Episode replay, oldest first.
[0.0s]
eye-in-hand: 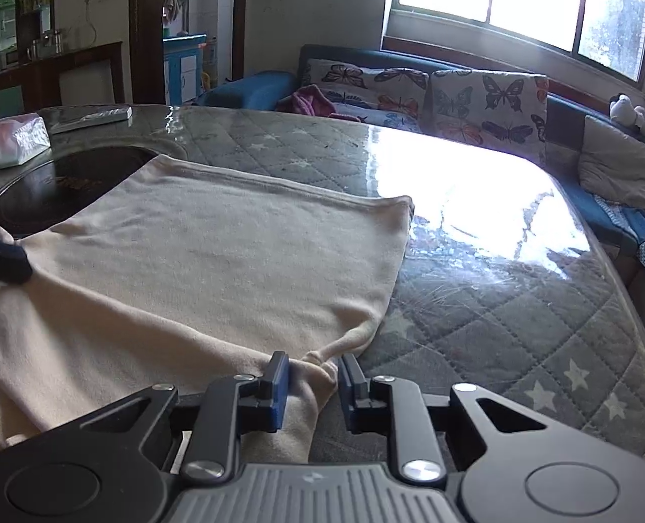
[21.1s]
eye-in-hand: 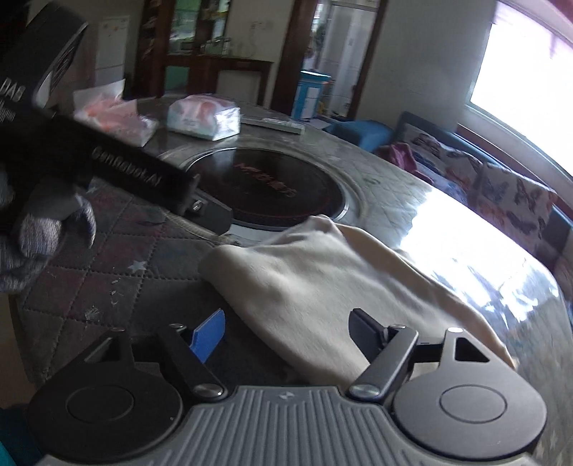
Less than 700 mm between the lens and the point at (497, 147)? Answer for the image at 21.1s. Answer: No.
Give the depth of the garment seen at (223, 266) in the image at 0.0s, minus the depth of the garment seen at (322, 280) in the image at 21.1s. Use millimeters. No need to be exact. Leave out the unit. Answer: 34
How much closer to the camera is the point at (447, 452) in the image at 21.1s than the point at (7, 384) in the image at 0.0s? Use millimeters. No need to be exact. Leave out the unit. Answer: 93
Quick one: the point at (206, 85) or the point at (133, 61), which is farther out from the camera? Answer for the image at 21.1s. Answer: point at (133, 61)
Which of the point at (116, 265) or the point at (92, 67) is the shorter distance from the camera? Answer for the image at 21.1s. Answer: point at (116, 265)
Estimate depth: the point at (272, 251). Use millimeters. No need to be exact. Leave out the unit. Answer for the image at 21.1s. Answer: 213
